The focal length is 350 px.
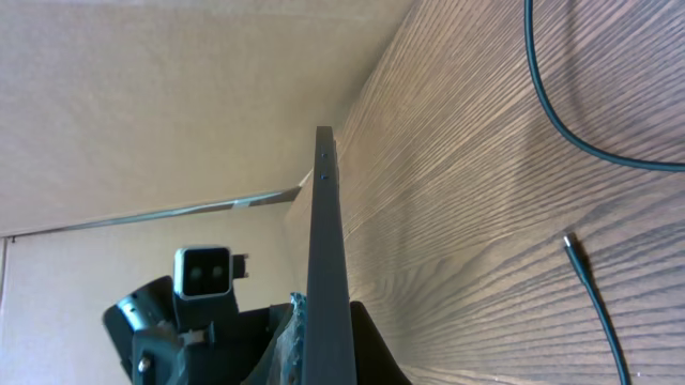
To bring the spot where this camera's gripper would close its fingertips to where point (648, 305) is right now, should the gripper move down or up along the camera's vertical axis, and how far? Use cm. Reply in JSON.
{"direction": "down", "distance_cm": 3.5}

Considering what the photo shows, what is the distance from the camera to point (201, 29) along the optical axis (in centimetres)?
33.3

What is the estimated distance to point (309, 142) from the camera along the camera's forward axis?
668 mm

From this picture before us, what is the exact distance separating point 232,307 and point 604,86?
0.316m

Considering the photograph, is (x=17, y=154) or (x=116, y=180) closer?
(x=17, y=154)

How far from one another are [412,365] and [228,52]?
0.454 metres

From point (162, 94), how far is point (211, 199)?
0.475 m

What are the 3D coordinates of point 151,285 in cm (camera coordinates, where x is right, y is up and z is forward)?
(-18.2, -9.1, 33.4)

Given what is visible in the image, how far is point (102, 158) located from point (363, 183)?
40.1 centimetres

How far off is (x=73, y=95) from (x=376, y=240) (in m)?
0.411

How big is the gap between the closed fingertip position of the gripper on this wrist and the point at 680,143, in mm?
215

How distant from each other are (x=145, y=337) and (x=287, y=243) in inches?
30.91

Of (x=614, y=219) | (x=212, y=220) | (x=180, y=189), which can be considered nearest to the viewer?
(x=614, y=219)

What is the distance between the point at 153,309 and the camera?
0.319 meters

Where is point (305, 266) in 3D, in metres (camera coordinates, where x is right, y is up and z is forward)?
(-0.086, -0.194, 0.885)

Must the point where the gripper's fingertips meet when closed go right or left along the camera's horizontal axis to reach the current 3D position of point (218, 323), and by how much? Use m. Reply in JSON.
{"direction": "left", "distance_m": 0.100}

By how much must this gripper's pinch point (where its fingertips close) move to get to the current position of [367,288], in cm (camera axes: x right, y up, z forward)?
(4.6, -12.4, 47.1)

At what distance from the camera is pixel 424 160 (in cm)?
38.7

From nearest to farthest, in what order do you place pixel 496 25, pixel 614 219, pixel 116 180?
1. pixel 614 219
2. pixel 496 25
3. pixel 116 180

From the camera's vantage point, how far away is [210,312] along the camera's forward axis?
0.938ft

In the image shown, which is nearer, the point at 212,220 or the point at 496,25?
the point at 496,25

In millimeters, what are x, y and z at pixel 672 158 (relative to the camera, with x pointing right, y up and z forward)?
(184, 18, 190)

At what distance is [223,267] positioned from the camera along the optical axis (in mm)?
301

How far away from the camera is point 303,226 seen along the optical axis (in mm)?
841

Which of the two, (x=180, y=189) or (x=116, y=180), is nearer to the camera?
(x=116, y=180)

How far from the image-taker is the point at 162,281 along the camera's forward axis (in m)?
0.340

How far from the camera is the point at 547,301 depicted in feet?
0.891
